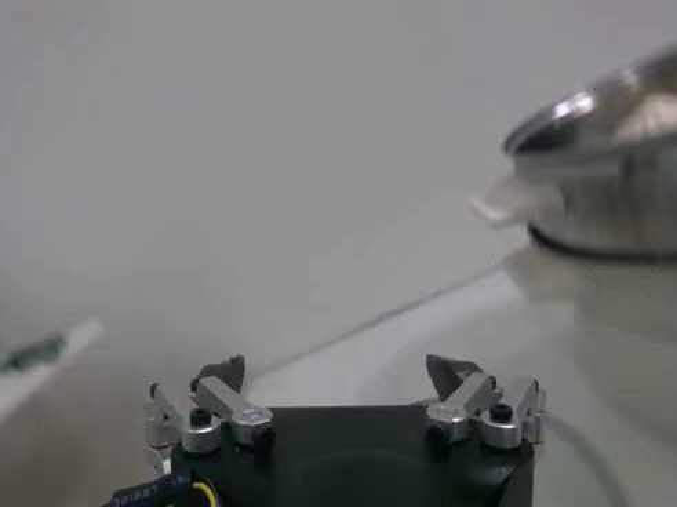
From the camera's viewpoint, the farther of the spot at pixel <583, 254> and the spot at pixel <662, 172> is the spot at pixel <583, 254>.
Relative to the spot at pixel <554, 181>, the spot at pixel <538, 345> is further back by 8 inches.
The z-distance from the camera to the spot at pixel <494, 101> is 25 inches.
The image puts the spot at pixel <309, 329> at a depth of 27 inches.
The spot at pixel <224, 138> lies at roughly 25 inches from the camera.
